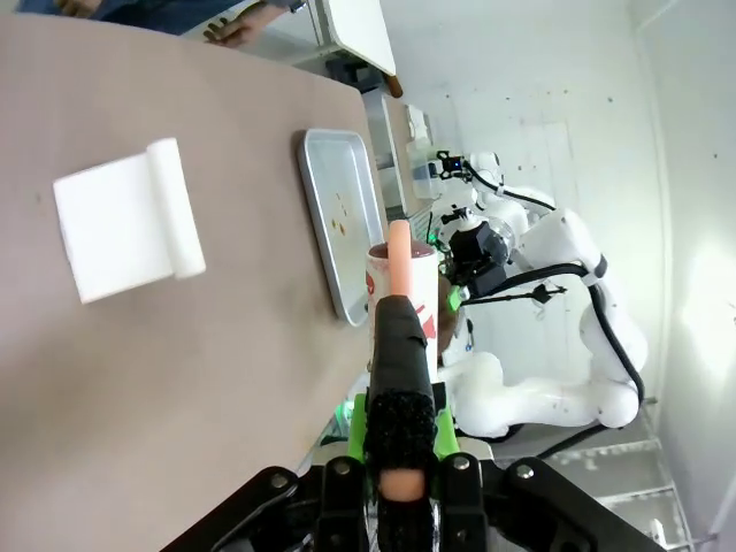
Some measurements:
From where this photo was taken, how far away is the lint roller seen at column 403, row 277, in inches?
8.2 inches
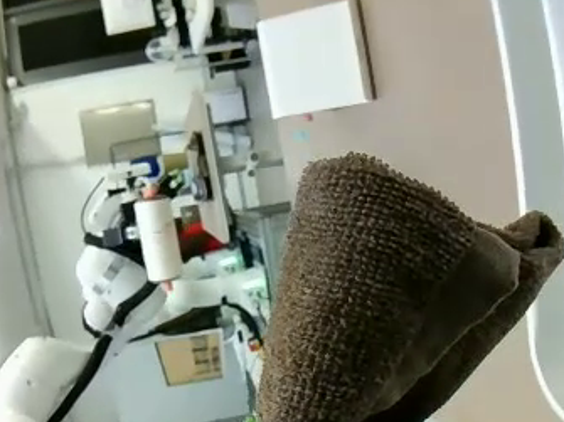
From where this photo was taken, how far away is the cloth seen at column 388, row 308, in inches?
4.8 inches
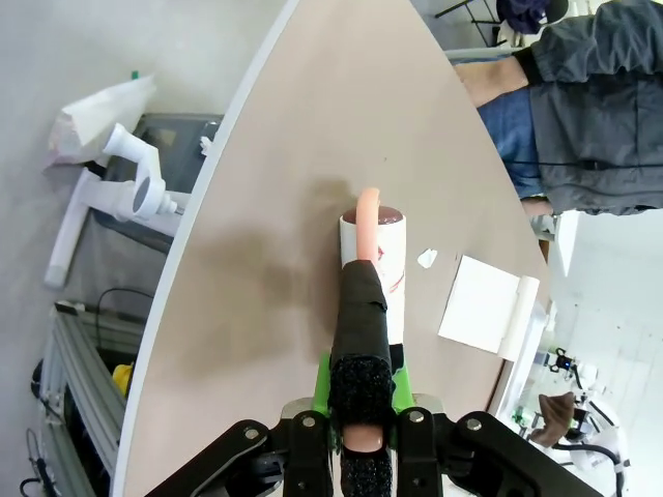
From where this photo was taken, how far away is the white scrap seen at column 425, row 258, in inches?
14.5 inches
